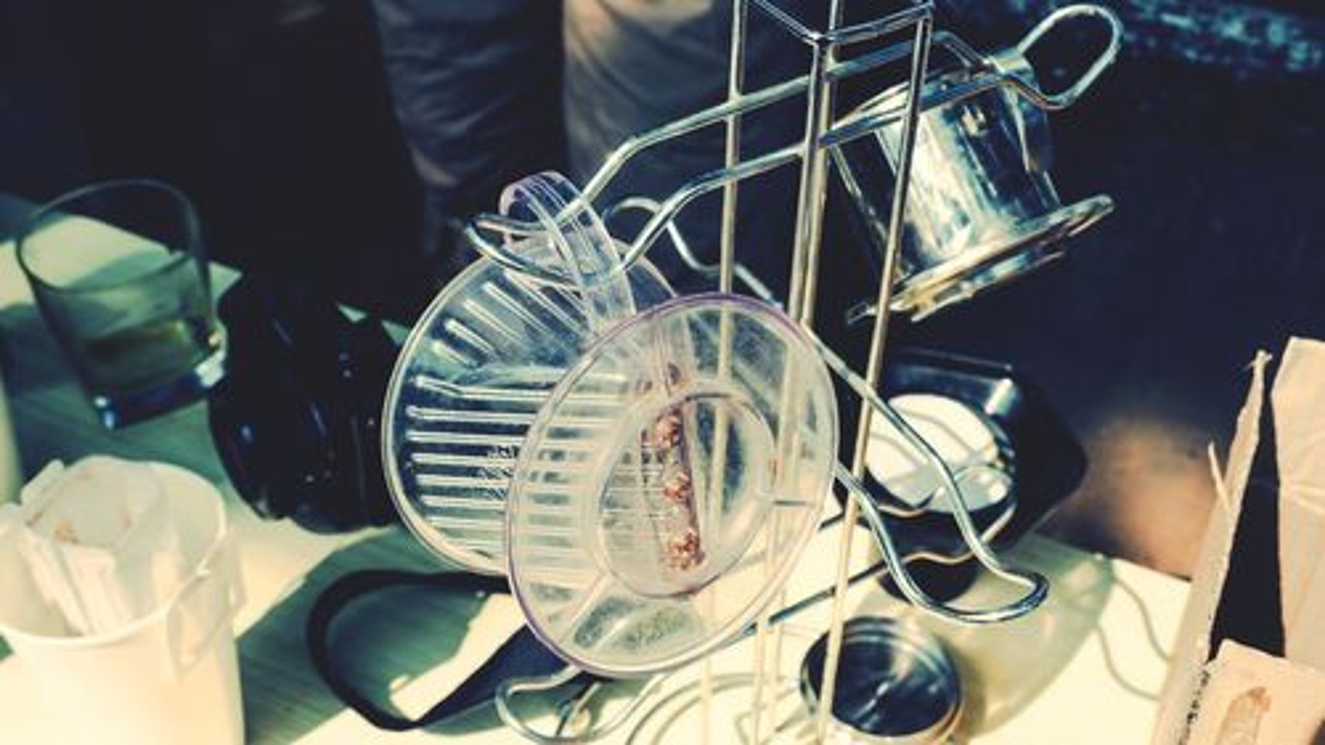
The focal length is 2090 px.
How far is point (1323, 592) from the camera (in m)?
0.68
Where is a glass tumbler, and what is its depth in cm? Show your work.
Location: (125, 295)
Edges: (86, 186), (168, 409)
Apparent size = √((168 - 86)² + (409 - 186)²) = 238 px
Physical size ≈ 9.7 cm
Distance from the camera = focal length × physical size / apparent size = 2090 × 9.7 / 238 = 85.2 cm
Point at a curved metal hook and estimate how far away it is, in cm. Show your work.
Location: (957, 518)
Edges: (812, 335), (1003, 619)
Apparent size = √((1003 - 812)² + (619 - 335)²) = 342 px
Physical size ≈ 9.7 cm
Distance from the camera = focal length × physical size / apparent size = 2090 × 9.7 / 342 = 59.3 cm
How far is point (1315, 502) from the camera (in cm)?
66.6
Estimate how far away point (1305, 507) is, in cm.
66.7
